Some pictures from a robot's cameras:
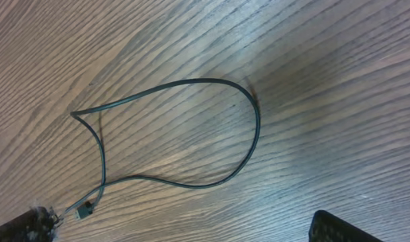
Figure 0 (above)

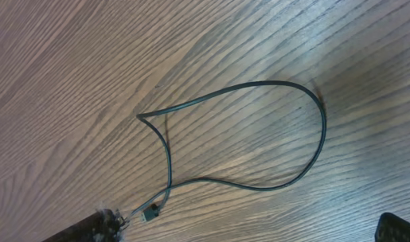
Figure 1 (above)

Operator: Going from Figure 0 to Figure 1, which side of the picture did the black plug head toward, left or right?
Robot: right
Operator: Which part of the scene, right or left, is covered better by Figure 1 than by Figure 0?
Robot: left
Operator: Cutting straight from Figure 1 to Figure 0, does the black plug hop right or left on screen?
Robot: left
